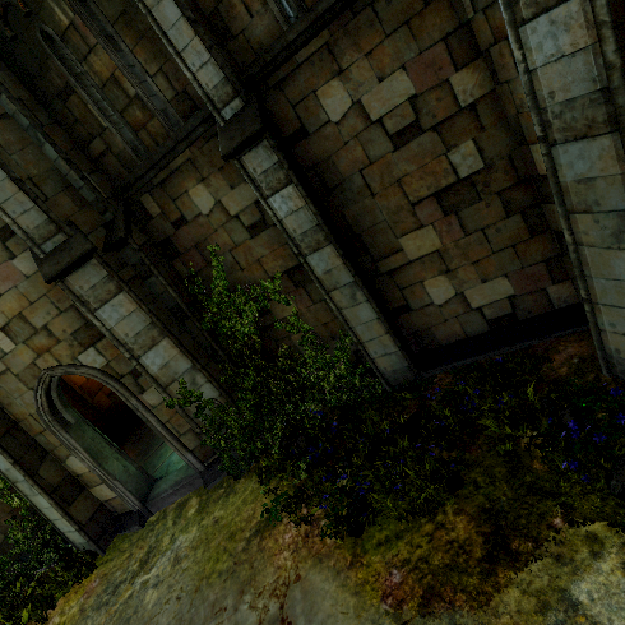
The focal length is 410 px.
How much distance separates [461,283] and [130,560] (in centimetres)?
882

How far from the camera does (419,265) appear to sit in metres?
6.92

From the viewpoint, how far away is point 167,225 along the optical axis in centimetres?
822

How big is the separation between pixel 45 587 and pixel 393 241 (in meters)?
10.4

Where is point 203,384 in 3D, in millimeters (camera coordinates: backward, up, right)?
(-8377, -1457, -2205)

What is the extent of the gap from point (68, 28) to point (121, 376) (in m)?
6.25

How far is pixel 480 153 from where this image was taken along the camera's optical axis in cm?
576

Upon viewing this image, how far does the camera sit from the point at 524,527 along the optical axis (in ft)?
14.9

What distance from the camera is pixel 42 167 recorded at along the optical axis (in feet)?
25.1

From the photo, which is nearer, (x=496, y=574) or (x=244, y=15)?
(x=496, y=574)

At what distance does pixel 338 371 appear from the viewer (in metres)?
8.27

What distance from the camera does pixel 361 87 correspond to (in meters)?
5.83

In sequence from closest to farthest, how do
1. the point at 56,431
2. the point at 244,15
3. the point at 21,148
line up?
the point at 244,15, the point at 21,148, the point at 56,431

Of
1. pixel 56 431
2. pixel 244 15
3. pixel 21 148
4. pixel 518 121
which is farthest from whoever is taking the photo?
pixel 56 431

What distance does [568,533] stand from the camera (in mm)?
4255

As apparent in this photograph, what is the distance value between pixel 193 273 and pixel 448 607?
6.93 meters

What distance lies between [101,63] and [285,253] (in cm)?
437

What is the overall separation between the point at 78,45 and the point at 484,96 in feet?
21.3

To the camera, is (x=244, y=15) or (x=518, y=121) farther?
(x=244, y=15)

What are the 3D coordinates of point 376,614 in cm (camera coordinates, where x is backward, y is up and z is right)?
(-480, -351, 76)

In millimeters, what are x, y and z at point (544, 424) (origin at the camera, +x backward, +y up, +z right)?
(-5261, -1443, 3013)

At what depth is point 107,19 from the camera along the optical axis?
6377mm

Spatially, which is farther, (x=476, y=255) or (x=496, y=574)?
(x=476, y=255)
